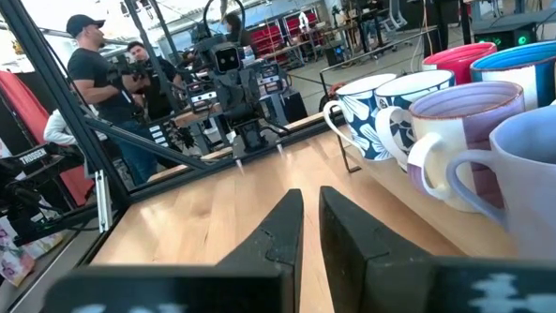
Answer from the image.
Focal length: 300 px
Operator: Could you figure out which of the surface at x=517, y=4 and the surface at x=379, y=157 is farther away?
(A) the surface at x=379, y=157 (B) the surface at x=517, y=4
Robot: (B) the surface at x=517, y=4
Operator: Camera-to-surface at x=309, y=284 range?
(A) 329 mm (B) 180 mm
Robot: (A) 329 mm
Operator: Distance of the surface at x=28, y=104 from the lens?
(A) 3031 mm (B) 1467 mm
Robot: (A) 3031 mm
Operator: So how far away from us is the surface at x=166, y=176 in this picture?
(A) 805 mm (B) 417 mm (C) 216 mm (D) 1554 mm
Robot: (A) 805 mm
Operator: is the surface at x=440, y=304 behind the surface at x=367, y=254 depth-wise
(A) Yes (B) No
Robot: (B) No
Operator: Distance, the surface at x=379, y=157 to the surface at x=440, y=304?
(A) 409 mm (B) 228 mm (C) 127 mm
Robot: (A) 409 mm
